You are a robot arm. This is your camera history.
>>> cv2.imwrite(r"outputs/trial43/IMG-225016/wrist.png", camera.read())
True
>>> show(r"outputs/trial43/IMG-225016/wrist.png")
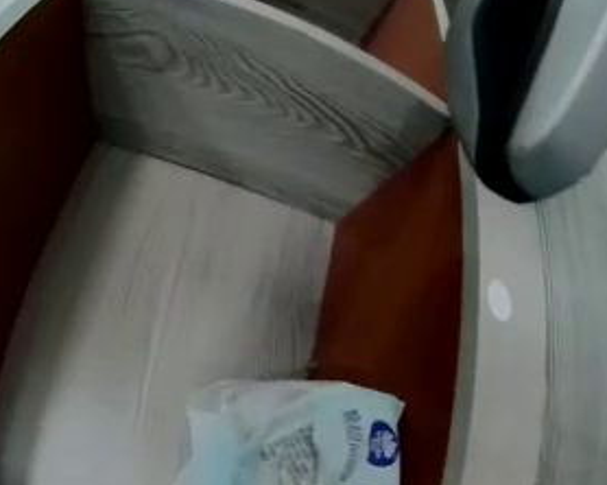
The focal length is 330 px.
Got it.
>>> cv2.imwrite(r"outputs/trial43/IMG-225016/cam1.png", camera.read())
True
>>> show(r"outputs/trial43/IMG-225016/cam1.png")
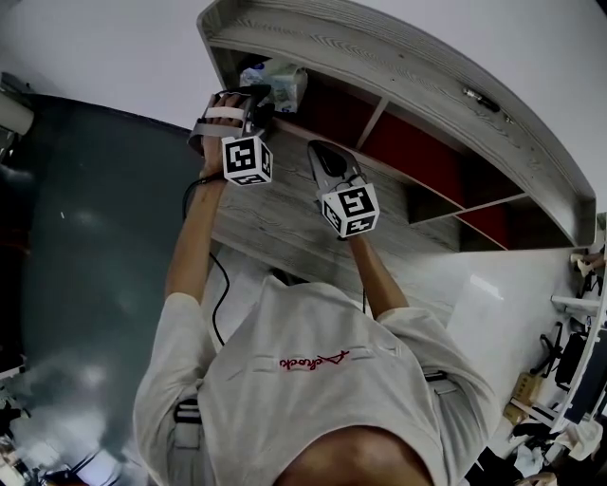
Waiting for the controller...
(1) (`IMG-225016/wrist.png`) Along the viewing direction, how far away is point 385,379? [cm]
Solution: I'd estimate 15.1 cm.
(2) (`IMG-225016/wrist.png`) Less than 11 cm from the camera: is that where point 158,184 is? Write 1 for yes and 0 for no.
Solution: 0
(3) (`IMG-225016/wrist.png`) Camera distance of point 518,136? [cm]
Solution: Its depth is about 8.6 cm.
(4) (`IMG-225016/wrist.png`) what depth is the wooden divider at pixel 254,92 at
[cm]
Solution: That's 19.3 cm.
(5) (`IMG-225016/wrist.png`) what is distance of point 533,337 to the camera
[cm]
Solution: 35.7 cm or so.
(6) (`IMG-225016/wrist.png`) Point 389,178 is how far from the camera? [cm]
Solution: That's 23.1 cm.
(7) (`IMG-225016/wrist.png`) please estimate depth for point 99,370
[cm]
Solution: I'd estimate 16.6 cm.
